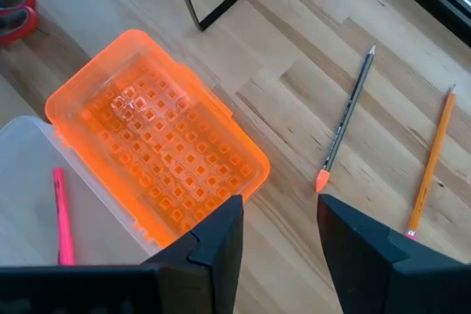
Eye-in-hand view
If someone wants the gripper to back off from the pink pen @ (60,217), which way, right or left, should they move it in the camera's view? -> Right.
Would a gripper moving from the pink pen @ (60,217) to the orange lid @ (155,149) need to go rightward in the frame? -> Yes.
Would a rightward sideways sweep of the gripper, in the camera's view, be the direction that could clip the orange lid @ (155,149)? -> No.
